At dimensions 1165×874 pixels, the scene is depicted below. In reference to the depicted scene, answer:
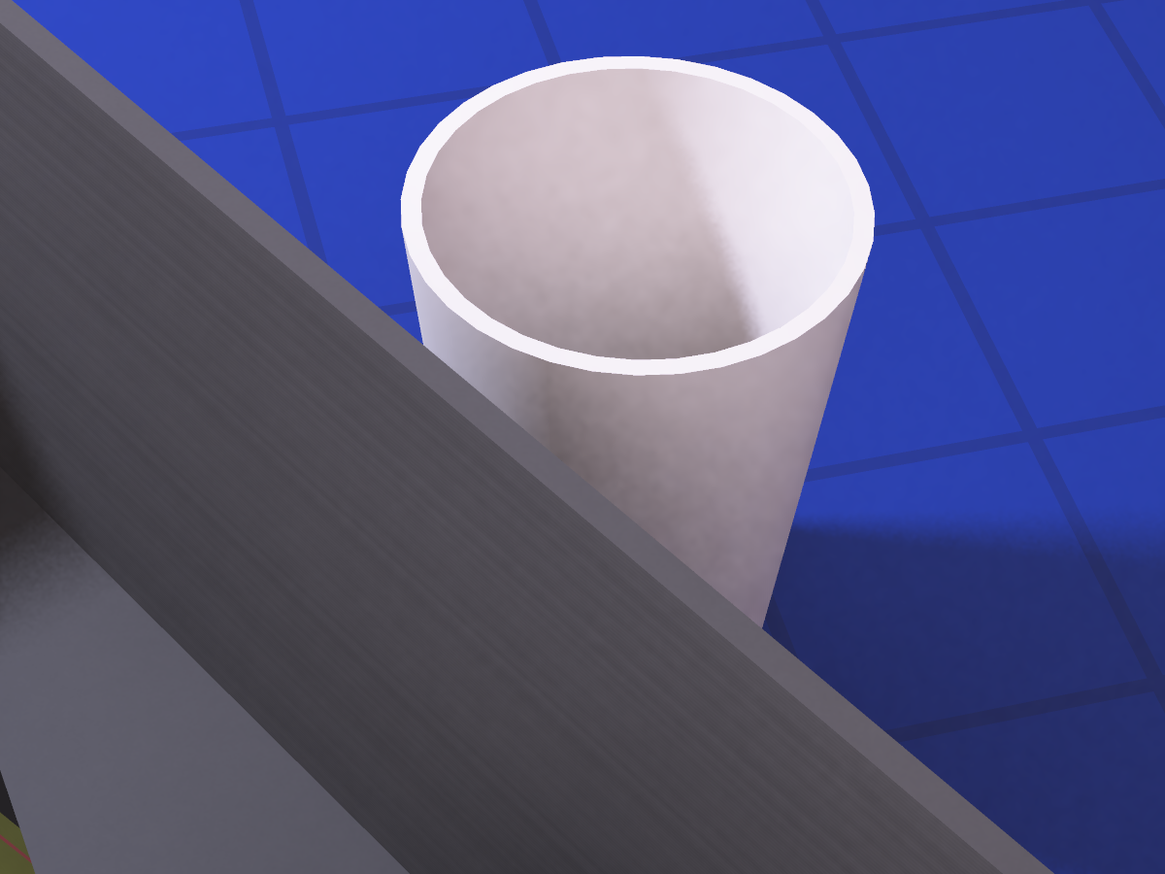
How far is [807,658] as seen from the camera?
18.39 inches

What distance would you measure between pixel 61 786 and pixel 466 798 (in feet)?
0.263

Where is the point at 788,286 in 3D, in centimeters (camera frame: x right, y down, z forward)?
(3.3, -2.4, 43.2)

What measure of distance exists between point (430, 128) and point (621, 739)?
0.237m

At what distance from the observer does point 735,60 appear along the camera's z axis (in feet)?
1.894

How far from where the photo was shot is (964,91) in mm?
572

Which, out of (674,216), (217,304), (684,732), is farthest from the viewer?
(674,216)

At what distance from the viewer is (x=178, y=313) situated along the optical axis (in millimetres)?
392

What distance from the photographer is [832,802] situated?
1.034ft

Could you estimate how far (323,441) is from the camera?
37.5 centimetres

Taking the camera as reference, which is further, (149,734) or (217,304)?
(149,734)

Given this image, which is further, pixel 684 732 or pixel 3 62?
pixel 3 62

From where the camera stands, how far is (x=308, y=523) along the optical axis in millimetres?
394

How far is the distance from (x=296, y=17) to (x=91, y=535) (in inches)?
6.23

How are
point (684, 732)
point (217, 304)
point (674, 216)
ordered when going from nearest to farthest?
point (684, 732)
point (217, 304)
point (674, 216)

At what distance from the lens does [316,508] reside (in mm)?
389

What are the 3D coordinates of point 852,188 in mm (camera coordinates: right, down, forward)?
(40, -37, 405)

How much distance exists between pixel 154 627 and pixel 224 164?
0.403 feet

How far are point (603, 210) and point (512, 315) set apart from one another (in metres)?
0.023

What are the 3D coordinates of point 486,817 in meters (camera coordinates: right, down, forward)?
(-0.014, 0.055, 0.396)

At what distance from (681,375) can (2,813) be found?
0.115 metres

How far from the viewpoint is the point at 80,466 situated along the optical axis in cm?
45.7
